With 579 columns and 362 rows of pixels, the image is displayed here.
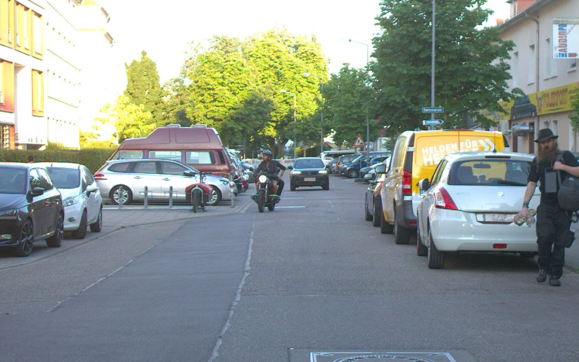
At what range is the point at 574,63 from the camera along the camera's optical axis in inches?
2113

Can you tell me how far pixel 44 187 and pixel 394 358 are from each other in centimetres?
1310

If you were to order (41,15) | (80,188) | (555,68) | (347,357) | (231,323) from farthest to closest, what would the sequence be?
1. (41,15)
2. (555,68)
3. (80,188)
4. (231,323)
5. (347,357)

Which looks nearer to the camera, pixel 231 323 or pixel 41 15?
pixel 231 323

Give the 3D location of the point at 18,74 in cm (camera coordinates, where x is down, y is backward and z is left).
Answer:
(-578, -7293, 1471)

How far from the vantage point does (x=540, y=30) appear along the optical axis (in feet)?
202

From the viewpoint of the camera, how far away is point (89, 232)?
85.3 ft

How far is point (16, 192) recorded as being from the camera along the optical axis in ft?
69.8

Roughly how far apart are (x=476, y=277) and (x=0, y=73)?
185 feet

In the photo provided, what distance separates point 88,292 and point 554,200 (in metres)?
5.14

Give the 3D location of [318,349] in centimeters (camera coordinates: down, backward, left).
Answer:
(123, -978, -21)

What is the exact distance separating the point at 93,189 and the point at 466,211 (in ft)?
39.1

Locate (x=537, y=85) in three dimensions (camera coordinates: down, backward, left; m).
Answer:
(-4.37, -61.69, -11.48)

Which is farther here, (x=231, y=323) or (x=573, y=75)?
(x=573, y=75)

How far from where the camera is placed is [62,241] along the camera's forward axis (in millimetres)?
23560

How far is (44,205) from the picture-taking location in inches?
835

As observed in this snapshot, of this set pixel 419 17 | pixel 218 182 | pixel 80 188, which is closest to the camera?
pixel 80 188

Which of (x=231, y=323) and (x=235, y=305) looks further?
(x=235, y=305)

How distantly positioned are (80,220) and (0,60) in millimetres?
45101

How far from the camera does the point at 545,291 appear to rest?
14.0m

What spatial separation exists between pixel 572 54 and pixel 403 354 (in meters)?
41.7

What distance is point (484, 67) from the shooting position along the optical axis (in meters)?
50.7

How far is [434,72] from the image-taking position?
51686 millimetres
